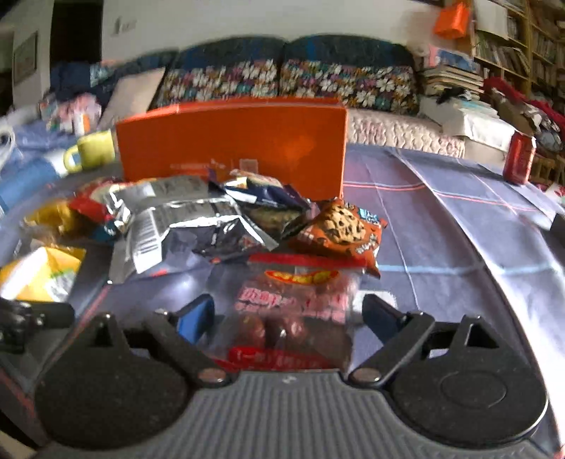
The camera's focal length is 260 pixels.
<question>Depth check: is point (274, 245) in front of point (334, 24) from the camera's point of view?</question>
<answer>yep</answer>
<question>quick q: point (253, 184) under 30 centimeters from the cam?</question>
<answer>yep</answer>
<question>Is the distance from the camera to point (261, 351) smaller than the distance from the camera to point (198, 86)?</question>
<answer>yep</answer>
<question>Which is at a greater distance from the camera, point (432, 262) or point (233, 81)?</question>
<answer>point (233, 81)</answer>
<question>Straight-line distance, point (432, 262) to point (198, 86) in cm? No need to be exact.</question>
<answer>151 centimeters</answer>
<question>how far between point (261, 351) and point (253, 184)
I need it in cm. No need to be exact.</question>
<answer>13 centimeters</answer>
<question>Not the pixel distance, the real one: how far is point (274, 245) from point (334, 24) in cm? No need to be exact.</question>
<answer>181 centimeters</answer>
